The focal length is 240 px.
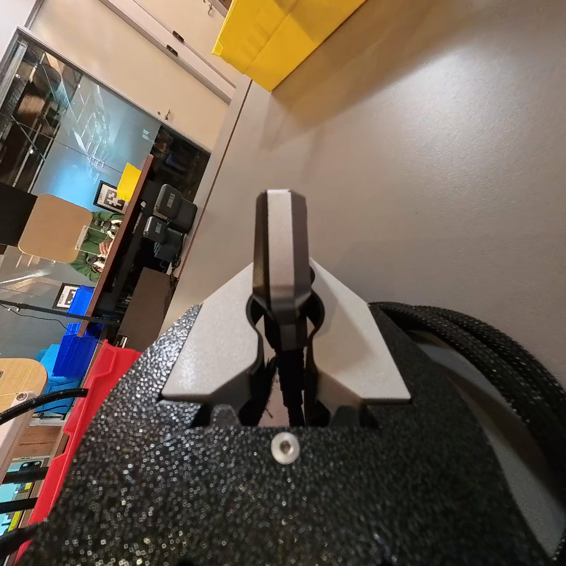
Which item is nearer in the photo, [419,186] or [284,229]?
[284,229]

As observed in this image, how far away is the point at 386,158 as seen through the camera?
160 mm

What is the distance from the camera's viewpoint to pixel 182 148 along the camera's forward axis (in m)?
3.722

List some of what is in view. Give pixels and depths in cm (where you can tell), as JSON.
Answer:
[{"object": "plug", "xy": [280, 245], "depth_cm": 7.2}, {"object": "table", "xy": [429, 183], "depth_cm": 13.1}, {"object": "bin", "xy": [269, 46], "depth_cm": 32.8}, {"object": "black braided cable", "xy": [478, 346]}]

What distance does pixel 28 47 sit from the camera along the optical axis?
2699mm

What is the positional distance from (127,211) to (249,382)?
1777 mm

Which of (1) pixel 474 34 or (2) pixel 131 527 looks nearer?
(2) pixel 131 527

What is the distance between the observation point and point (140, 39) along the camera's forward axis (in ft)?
10.667

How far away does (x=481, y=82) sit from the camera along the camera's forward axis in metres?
0.125

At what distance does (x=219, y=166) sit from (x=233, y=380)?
1.963ft

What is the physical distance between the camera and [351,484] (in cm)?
4.5

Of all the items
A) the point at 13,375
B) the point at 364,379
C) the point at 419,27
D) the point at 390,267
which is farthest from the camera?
the point at 13,375

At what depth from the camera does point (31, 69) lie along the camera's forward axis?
2.735m

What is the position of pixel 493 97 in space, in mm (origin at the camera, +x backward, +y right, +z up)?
(-118, 105, 92)

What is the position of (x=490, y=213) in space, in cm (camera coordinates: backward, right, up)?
(-10.4, 9.1, 3.0)

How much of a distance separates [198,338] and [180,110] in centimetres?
468.0

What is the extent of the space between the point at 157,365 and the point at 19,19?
4804 millimetres

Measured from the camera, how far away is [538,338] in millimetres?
81
